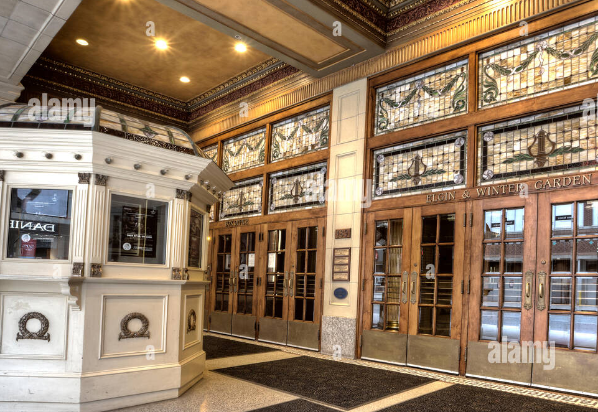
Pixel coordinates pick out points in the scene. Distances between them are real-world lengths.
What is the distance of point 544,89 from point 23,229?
5289 mm

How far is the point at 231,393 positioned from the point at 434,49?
493cm

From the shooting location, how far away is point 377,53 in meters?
7.03

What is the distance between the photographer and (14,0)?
5.89 metres

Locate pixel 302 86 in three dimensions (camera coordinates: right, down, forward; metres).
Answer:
(0.07, -2.10, 8.40)

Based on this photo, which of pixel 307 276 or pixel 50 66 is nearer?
pixel 307 276

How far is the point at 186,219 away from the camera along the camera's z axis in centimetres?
435

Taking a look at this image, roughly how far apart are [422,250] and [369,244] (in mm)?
907

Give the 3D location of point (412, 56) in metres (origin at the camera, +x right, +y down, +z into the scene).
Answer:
(1.60, -2.09, 6.58)

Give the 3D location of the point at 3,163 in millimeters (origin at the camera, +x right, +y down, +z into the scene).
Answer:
(-2252, -317, 3841)

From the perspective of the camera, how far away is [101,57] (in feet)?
30.4

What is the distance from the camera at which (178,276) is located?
4234 mm

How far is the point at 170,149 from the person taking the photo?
4.27 m

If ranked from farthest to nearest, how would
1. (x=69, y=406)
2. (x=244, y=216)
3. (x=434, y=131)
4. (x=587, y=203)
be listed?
1. (x=244, y=216)
2. (x=434, y=131)
3. (x=587, y=203)
4. (x=69, y=406)

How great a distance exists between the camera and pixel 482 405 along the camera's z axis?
13.4 feet

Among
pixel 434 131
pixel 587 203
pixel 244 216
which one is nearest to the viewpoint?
pixel 587 203

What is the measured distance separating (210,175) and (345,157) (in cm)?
315

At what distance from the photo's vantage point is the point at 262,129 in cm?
942

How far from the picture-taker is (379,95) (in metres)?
7.19

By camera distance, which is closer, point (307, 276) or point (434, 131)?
point (434, 131)

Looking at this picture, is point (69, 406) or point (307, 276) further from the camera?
point (307, 276)

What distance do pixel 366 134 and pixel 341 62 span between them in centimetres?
125

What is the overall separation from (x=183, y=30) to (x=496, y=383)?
7.00 metres
